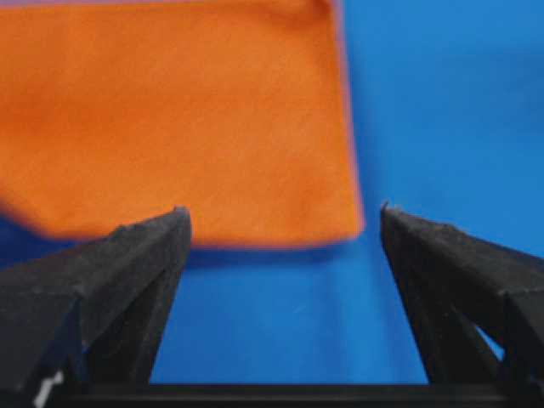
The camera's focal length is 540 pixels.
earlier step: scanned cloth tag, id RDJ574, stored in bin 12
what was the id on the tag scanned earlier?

RDJ574

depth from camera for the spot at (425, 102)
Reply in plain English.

The estimated depth of the spot at (425, 102) from the camera is 11.6 inches.

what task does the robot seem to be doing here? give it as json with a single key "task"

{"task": "handling or folding a cloth on a flat surface"}

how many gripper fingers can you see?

two fingers

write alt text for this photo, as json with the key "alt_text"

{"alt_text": "a blurry orange cloth lying on a blue surface, seen between two black gripper fingers"}

